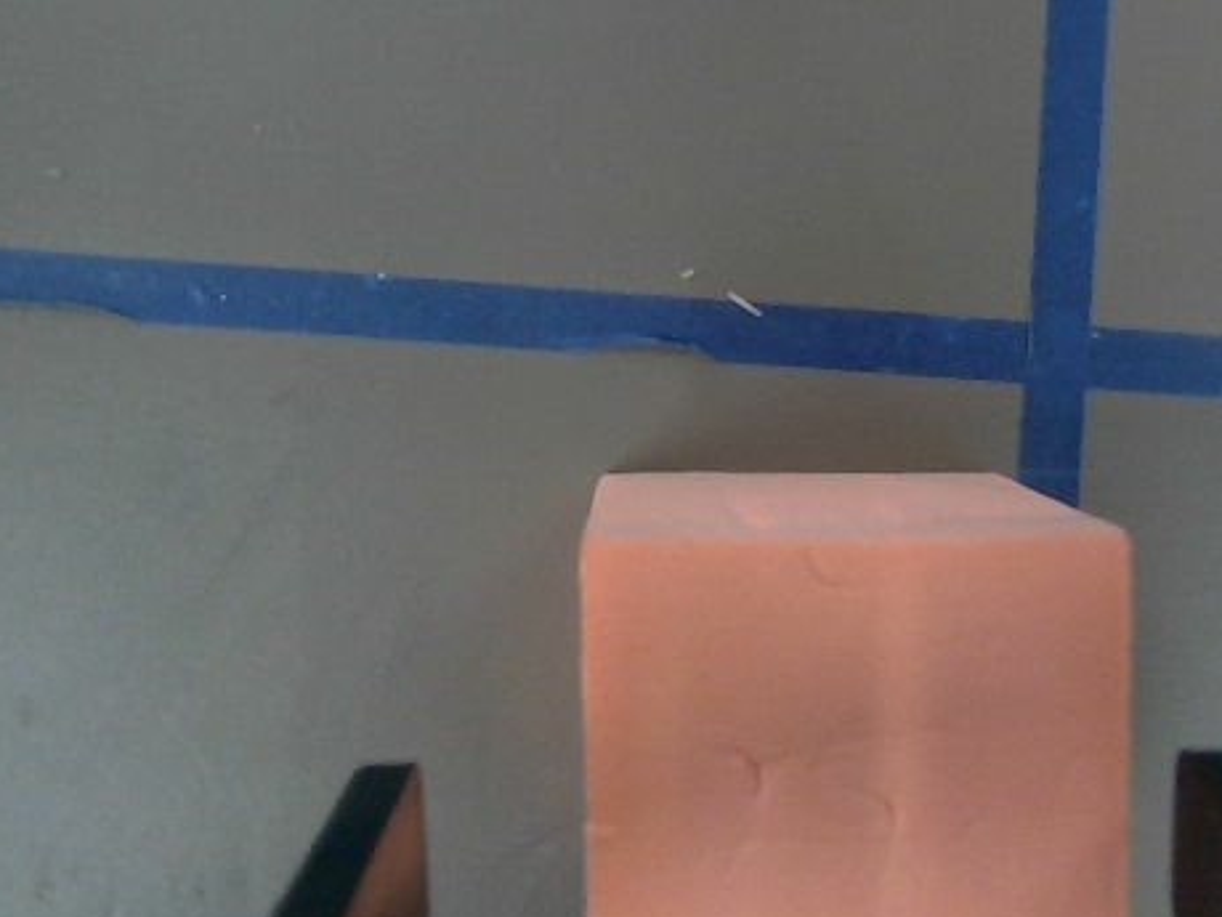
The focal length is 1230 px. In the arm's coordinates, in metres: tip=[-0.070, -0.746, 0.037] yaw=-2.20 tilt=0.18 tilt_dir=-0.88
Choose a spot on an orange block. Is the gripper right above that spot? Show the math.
Orange block: at (856, 681)
Spot straight below the gripper: (790, 786)
Error right in the picture: about 0.004 m
Error up in the picture: about 0.019 m
Picture right, in the arm's axes = (cos(yaw), sin(yaw)) = (cos(-2.20), sin(-2.20)) = (-0.589, -0.808)
Picture up, in the arm's axes = (-sin(yaw), cos(yaw)) = (0.808, -0.589)
Move = error right * picture right + error up * picture up = 0.004 * (-0.589, -0.808) + 0.019 * (0.808, -0.589) = (0.013, -0.014) m
New position = tip + move = (-0.070, -0.746) + (0.013, -0.014) = (-0.057, -0.760) m
Distance to move = sqrt(0.013^2 + (-0.014)^2) = 0.019 m
Lined up (within 0.02 m)? 0.019 < 0.02, so yes
